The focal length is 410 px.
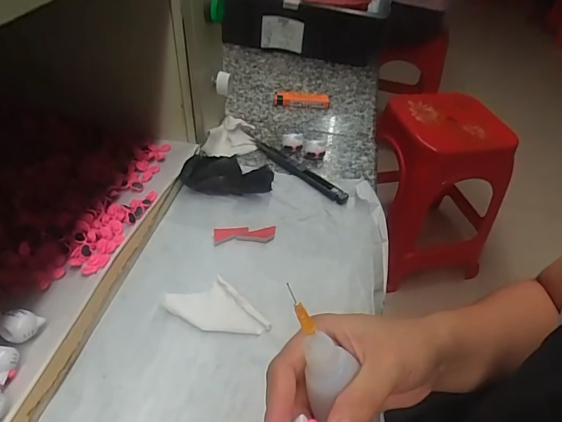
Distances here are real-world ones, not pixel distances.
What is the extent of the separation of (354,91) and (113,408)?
1.853ft

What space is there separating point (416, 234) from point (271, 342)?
38.43 inches

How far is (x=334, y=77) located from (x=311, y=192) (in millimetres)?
323

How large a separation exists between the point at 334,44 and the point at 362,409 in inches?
28.98

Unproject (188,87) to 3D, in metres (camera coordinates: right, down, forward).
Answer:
(-0.093, -0.125, 0.424)

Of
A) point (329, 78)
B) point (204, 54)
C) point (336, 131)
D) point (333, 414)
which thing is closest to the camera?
point (333, 414)

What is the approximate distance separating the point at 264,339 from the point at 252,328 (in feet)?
0.041

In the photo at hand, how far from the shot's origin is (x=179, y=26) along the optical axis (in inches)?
14.74

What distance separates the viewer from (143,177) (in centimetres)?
41.6

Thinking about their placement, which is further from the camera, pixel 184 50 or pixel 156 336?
pixel 184 50

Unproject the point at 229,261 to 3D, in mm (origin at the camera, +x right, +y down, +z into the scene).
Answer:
(-46, 46, 370)

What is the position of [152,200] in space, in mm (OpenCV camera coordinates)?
(-120, -10, 391)

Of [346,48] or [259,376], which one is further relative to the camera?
[346,48]

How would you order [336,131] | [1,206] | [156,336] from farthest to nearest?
[336,131]
[1,206]
[156,336]

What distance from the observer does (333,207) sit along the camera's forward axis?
1.439 ft

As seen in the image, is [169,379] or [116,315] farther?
[116,315]

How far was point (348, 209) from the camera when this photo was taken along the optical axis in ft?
1.435

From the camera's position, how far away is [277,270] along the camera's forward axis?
0.368m

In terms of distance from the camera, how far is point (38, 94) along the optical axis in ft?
1.489

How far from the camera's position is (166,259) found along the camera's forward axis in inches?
14.61

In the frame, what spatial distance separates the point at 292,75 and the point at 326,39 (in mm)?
120

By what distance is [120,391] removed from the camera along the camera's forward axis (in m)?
0.281

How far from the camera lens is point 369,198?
16.95 inches
